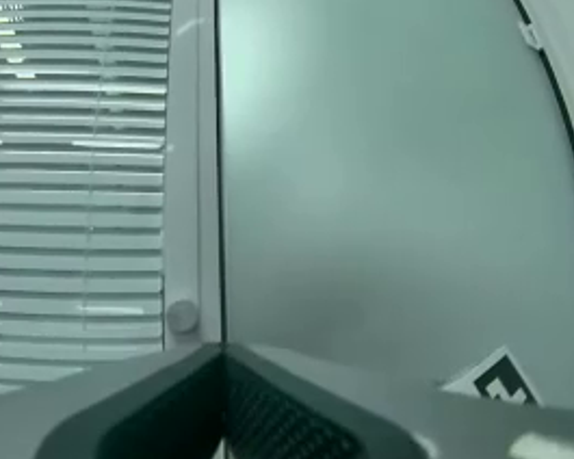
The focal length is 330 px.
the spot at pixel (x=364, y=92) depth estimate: 0.420 metres.
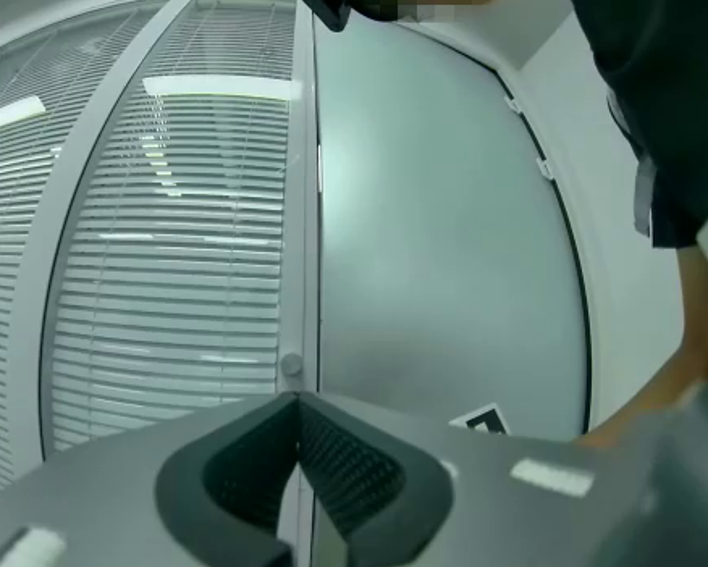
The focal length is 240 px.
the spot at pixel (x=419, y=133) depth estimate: 0.521 metres.
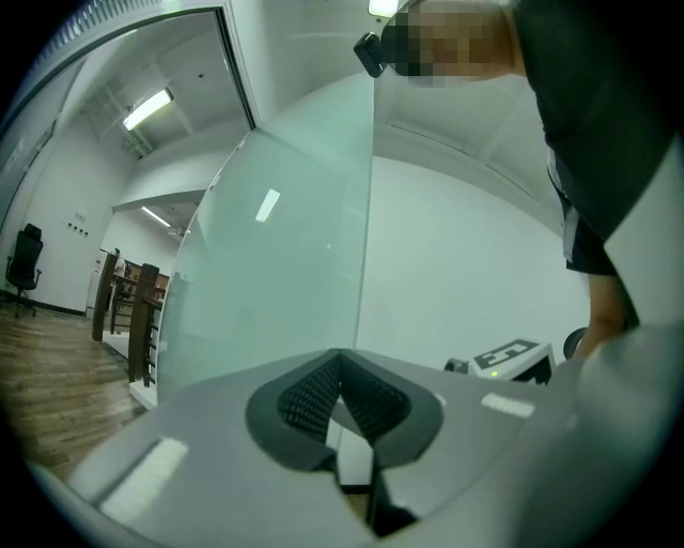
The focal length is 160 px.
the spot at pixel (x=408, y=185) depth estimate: 0.930 metres.
